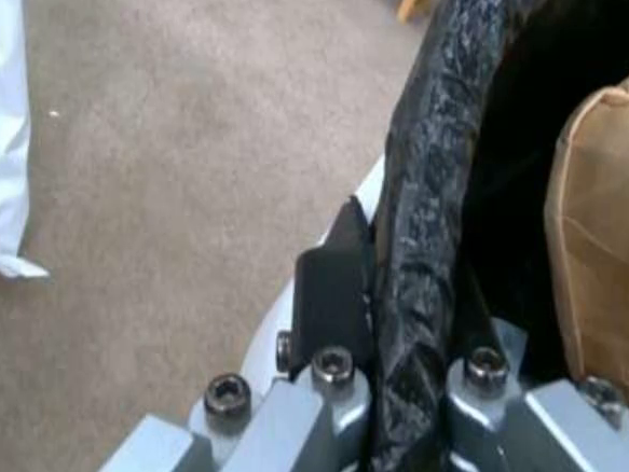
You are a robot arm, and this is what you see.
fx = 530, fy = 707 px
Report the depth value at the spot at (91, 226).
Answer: Somewhere near 67.2 centimeters.
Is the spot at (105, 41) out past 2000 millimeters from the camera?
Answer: no
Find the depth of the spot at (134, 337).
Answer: About 61.6 centimeters.
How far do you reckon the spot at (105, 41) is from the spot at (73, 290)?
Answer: Somewhere around 40.1 centimeters.
